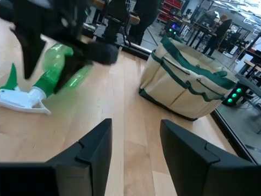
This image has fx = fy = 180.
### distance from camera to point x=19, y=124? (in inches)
9.6

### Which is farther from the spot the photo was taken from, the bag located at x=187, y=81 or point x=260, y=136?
point x=260, y=136

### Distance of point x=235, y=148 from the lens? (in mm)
449

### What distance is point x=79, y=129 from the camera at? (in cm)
28.8

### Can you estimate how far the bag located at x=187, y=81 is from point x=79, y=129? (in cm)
24.9

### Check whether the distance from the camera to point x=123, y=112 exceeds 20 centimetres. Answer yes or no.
yes

